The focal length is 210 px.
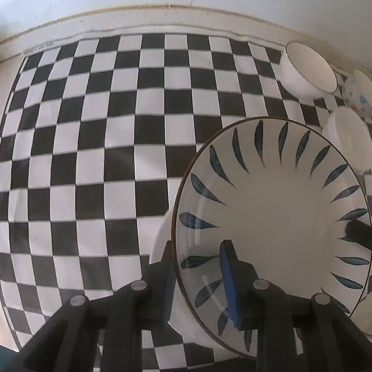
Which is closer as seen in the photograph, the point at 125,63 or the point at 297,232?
the point at 297,232

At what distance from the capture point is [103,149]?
22.9 cm

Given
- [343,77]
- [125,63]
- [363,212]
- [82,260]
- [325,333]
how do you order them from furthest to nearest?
[343,77] > [125,63] > [82,260] > [363,212] > [325,333]

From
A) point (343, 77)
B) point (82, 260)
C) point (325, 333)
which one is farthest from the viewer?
point (343, 77)

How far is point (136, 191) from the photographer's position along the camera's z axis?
225 mm

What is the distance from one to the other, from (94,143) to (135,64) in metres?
0.14

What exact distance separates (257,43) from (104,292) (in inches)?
18.35

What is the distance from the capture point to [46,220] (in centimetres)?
20.2

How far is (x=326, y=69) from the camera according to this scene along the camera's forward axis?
27.8 cm

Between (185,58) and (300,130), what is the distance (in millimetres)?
204

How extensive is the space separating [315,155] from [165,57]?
0.25 m

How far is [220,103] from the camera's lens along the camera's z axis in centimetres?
26.3

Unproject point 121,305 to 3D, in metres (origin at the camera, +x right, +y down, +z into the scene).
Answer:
(-0.025, 0.044, 0.065)

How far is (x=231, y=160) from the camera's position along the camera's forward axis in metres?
0.17

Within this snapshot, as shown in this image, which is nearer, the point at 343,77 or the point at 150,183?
the point at 150,183

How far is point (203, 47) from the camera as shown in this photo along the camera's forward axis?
28.1 cm

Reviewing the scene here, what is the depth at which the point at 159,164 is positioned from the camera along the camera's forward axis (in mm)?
235

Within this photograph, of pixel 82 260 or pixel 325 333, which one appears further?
pixel 82 260

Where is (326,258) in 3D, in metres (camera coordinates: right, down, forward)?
(0.148, 0.076, 0.169)

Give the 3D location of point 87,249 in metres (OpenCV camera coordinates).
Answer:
(-0.112, 0.069, 0.203)

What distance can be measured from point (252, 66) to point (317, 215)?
256 millimetres

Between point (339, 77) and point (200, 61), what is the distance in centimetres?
38.2

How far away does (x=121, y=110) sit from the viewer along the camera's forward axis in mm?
240
